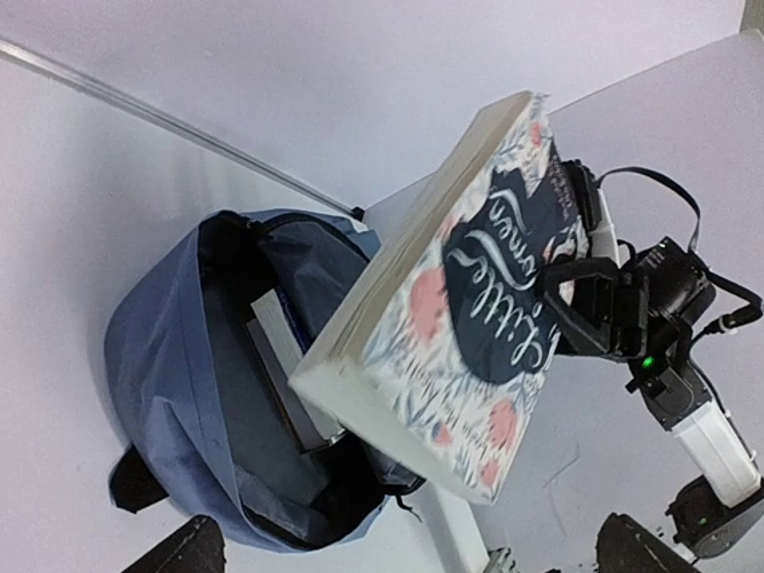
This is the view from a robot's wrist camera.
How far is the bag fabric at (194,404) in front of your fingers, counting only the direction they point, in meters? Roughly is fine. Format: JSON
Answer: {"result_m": 0.15}
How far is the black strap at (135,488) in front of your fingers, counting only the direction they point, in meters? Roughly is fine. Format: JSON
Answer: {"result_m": 0.13}
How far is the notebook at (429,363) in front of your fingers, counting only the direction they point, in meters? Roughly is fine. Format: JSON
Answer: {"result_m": 0.09}
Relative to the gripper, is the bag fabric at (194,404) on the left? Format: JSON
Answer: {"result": true}
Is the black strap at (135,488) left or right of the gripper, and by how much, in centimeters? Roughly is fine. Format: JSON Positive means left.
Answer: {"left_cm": 21}
